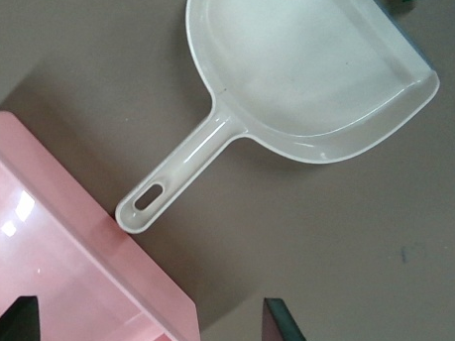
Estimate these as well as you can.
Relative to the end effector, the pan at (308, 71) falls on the right.
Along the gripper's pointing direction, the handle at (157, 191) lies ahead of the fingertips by 17.6 centimeters.
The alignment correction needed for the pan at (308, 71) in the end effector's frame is 13.7 centimeters to the right and 14.2 centimeters up.
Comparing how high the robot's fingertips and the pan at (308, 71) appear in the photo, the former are lower.
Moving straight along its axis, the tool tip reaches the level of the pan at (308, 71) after 21.1 centimeters.
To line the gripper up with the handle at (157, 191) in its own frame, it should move 0.5 centimeters to the left and 3.3 centimeters up.
